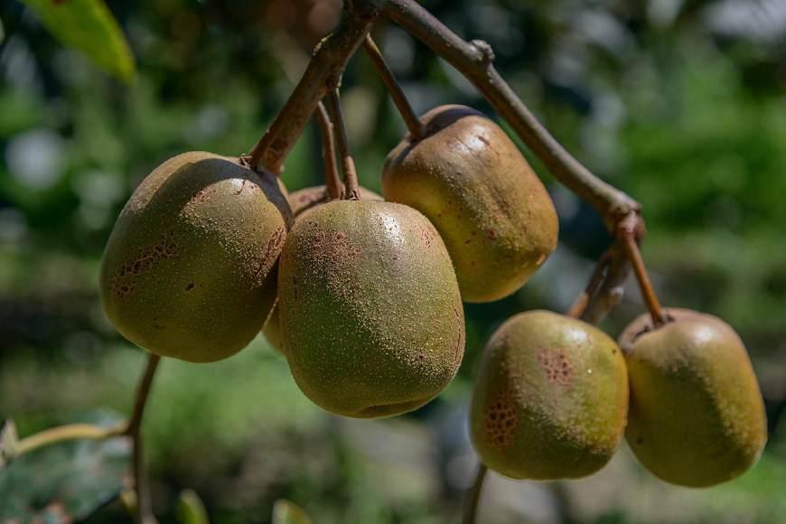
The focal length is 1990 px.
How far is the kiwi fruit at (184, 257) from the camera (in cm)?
51.5
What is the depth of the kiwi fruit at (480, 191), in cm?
55.0
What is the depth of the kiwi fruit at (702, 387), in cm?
58.1
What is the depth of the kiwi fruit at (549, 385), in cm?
56.4
